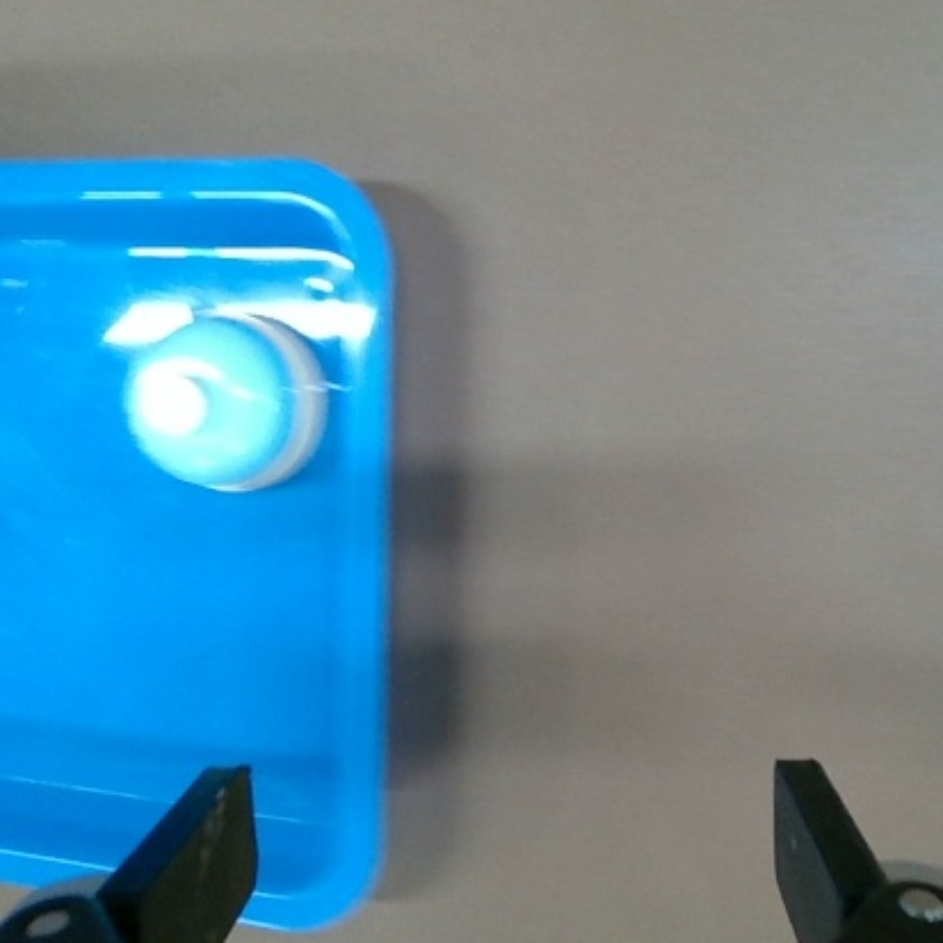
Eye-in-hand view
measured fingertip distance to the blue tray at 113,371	0.250 m.
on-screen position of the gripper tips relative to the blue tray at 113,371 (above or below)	Below.
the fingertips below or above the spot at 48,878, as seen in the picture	Above.
